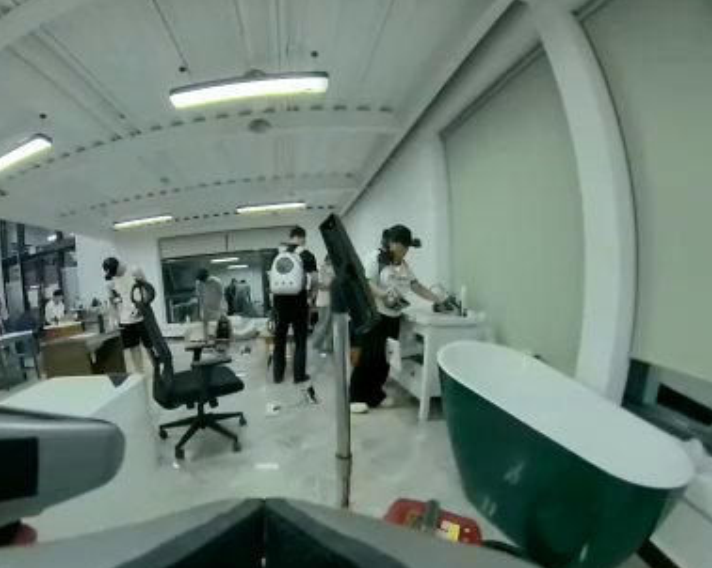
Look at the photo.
- the surface at (441, 234) distance from viewpoint: 2.93 m
- estimated 3D distance, the wand seen at (343, 431) to the surface at (441, 234): 2.63 m
- the wand seen at (343, 431) depth (from camera): 0.58 m
- camera-to-surface at (453, 117) distance: 2.73 m
- camera depth of the surface at (424, 145): 3.07 m
- range the surface at (453, 117) to the surface at (492, 205): 1.01 m
- sensor-to-surface at (266, 125) distance: 2.45 m
- front-most of the surface at (492, 205), the surface at (377, 211): the surface at (492, 205)
